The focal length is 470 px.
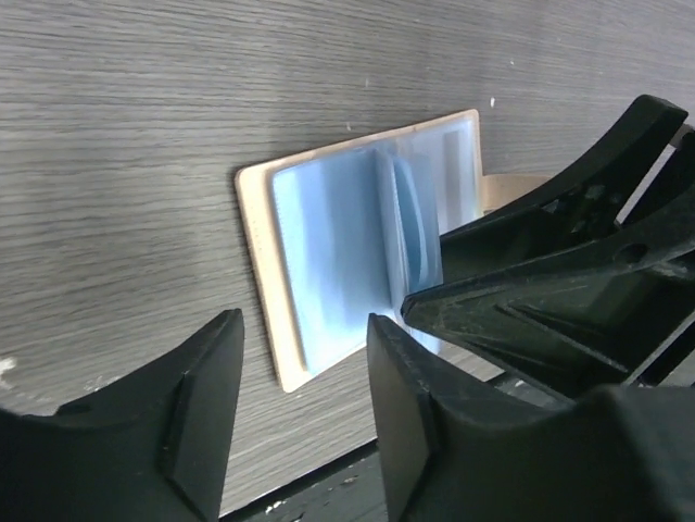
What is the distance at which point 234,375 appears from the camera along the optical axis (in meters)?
0.13

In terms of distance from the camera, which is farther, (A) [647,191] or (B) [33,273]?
(A) [647,191]

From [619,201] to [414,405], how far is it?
0.16 metres

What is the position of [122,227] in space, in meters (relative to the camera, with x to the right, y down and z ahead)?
(-0.079, -0.012, 0.158)

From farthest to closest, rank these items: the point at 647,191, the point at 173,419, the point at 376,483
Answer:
1. the point at 376,483
2. the point at 647,191
3. the point at 173,419

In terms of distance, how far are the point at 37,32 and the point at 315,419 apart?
0.655 ft

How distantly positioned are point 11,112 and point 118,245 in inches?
2.02

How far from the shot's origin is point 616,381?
0.579 ft

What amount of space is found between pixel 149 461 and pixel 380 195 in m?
0.17

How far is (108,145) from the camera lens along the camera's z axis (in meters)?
0.15

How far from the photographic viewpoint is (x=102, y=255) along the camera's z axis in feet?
0.51

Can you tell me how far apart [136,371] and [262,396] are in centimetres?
13.1

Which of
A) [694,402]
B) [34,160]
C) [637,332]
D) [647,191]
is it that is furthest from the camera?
[647,191]

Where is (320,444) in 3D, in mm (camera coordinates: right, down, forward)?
(-15, 97, 246)

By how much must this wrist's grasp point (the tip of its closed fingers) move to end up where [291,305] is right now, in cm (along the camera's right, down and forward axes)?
(-1.1, 0.1, 6.4)

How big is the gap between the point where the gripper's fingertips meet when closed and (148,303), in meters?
0.06

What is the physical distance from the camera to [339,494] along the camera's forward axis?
264 millimetres

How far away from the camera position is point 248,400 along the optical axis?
20.9 cm

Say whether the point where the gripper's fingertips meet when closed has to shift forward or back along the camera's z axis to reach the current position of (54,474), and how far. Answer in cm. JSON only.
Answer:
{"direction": "back", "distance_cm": 10.4}

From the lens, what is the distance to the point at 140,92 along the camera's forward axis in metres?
0.15

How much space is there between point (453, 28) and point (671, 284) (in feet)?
0.54

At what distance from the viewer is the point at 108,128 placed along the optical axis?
0.15 m

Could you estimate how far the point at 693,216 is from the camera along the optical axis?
148 mm

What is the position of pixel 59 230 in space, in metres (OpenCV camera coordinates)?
(-0.094, -0.010, 0.145)

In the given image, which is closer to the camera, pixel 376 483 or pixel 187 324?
pixel 187 324

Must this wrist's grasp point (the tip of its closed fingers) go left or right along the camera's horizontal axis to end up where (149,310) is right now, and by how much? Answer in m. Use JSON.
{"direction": "left", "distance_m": 0.060}

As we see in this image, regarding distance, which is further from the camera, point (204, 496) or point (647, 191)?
point (647, 191)
